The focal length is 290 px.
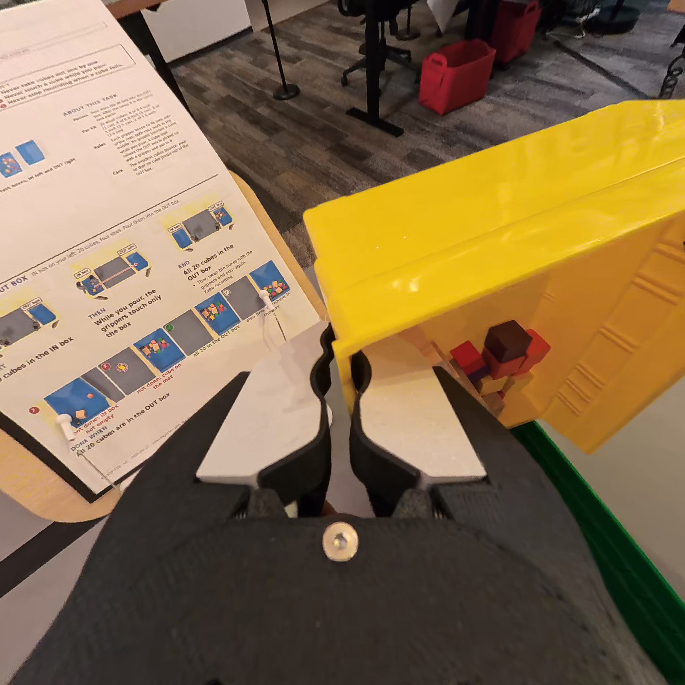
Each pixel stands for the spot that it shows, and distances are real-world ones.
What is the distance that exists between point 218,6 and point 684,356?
4951 millimetres

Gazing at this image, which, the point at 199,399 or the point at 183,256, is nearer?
the point at 183,256

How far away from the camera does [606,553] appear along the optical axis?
30.6 centimetres

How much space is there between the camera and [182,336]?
0.289 m

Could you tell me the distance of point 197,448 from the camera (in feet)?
0.226

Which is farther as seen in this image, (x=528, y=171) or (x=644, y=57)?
(x=644, y=57)

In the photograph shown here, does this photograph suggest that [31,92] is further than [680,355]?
Yes

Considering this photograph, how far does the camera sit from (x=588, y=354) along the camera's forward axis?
20.4 centimetres

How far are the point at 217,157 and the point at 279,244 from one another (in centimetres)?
9.7

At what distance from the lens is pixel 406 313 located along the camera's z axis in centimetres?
8.0

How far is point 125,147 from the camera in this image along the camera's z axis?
0.263 metres

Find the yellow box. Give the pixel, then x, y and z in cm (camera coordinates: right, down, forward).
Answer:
(500, 237), at (5.0, -3.3, 9.1)

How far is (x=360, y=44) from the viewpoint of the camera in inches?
116.63

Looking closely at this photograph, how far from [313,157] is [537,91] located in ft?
5.805

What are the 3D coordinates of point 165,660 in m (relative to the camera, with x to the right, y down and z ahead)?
(-0.023, 0.042, 0.038)

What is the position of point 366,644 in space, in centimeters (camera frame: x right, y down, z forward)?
(0.3, 4.1, 3.9)

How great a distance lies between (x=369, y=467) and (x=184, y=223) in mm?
299

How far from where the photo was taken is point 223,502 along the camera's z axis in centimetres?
5.8
